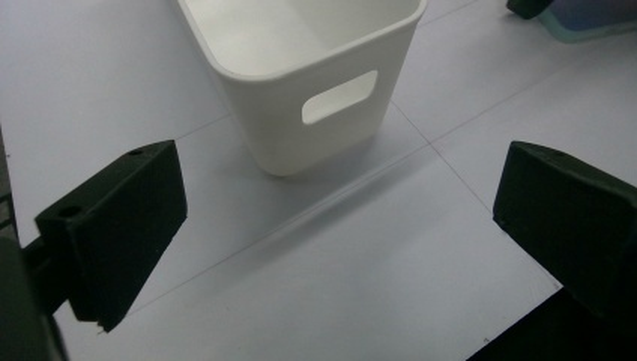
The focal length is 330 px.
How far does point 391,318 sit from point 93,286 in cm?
14.5

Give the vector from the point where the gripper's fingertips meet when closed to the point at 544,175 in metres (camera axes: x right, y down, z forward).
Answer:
(0.043, 0.003, -0.039)

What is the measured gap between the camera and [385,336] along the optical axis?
0.546 feet

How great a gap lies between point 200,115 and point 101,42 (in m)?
0.12

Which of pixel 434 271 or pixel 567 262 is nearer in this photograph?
pixel 567 262

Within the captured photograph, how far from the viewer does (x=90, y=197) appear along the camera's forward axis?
6.5 centimetres

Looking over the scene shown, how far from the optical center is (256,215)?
7.77 inches

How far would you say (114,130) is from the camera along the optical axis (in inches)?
8.99

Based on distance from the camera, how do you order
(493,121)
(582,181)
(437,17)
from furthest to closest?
(437,17), (493,121), (582,181)

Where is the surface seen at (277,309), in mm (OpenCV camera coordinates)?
(-22, 68, 173)

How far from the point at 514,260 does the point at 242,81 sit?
0.562 ft

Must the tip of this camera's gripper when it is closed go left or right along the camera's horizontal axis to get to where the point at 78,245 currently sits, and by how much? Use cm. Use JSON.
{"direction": "left", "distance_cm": 4.8}

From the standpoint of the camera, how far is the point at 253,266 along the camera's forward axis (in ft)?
0.60

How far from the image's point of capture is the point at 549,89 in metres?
0.23

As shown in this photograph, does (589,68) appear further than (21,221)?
Yes

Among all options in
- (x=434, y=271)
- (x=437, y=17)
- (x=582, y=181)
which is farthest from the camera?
(x=437, y=17)

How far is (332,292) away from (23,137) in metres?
0.24

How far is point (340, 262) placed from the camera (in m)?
0.18

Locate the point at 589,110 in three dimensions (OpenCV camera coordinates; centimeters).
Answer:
(18.8, -4.9, 22.4)

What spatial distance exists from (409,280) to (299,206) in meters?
0.07

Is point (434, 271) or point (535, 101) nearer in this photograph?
point (434, 271)

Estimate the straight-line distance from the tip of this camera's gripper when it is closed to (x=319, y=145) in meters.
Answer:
0.08

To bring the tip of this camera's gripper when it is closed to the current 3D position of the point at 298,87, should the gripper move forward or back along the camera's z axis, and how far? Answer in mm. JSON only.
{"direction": "forward", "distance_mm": 26}

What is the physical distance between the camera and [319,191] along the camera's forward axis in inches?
8.00

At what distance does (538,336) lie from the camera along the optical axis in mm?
164

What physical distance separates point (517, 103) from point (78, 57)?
33.8 centimetres

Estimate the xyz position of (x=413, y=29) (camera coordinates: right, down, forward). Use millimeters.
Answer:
(41, -66, 141)
